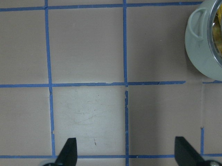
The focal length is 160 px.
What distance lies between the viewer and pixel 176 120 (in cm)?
51.1

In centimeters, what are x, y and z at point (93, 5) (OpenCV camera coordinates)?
(-5.7, -23.7, 48.9)

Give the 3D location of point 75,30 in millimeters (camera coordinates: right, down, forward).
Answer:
(-111, -165, 496)

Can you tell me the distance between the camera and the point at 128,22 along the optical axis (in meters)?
0.49

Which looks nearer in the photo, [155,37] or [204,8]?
[204,8]

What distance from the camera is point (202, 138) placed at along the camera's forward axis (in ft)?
1.68

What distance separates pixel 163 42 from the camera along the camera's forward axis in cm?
49.2

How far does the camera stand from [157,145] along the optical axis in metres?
0.52

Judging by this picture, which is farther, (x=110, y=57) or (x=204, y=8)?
(x=110, y=57)

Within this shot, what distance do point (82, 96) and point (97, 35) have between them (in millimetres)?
194

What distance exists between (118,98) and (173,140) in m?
0.22

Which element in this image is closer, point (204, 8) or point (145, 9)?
point (204, 8)

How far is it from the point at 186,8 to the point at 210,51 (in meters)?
0.20

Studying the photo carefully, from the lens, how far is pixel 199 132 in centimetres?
51.2

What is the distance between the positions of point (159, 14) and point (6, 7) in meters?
0.47

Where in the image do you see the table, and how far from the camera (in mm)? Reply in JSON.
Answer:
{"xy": [127, 152], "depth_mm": 523}

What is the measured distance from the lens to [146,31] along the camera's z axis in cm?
49.0

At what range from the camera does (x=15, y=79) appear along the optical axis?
20.20 inches
